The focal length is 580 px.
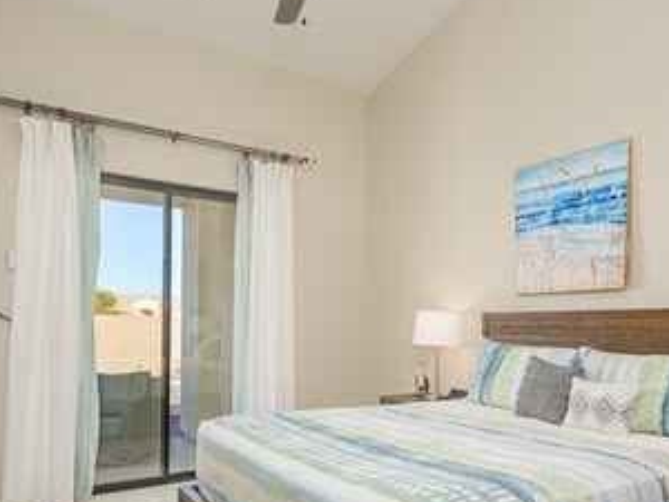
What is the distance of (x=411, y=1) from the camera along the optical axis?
15.5 feet

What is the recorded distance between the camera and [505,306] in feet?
12.9

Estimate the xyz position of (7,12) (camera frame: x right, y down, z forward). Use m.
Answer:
(-2.12, -1.53, 4.48)

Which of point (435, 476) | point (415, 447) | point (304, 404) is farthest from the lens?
point (304, 404)

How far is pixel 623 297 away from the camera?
3.09m

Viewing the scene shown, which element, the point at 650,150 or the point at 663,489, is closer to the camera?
the point at 663,489

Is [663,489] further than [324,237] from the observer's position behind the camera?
No

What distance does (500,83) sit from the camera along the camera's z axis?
13.8 ft

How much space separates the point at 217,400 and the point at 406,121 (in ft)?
9.53

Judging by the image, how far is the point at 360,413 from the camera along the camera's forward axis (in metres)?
2.94

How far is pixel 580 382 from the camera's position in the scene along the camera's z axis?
267 cm

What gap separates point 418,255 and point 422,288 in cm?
29

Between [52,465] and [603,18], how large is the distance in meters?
4.49

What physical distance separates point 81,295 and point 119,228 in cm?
64

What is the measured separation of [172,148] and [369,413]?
2.85 metres

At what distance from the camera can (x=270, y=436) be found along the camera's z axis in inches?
91.7

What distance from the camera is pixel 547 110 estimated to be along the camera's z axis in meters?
3.75

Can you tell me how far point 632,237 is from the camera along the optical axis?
309 cm

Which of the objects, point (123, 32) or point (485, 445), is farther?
point (123, 32)

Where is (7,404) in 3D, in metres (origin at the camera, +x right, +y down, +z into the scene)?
(-2.09, 1.04, 4.00)

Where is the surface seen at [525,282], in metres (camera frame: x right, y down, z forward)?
(1.28, 0.22, 3.72)

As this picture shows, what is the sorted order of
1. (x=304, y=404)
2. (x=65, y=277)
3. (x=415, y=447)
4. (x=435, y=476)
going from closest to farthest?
1. (x=435, y=476)
2. (x=415, y=447)
3. (x=65, y=277)
4. (x=304, y=404)

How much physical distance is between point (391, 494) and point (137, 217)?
3779 mm
